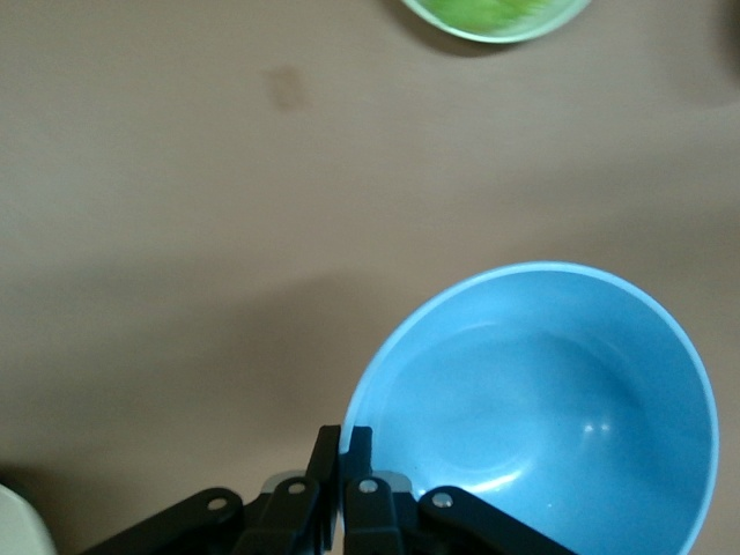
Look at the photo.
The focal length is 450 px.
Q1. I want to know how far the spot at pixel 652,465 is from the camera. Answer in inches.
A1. 6.5 in.

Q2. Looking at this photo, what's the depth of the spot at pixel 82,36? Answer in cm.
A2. 30.9 cm.

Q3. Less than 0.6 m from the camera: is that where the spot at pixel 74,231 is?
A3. Yep.

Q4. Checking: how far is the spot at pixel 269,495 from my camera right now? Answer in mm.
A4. 121 mm.

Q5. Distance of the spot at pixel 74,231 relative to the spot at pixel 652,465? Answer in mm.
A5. 383 mm.

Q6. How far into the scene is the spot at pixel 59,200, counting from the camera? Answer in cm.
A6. 32.7 cm.

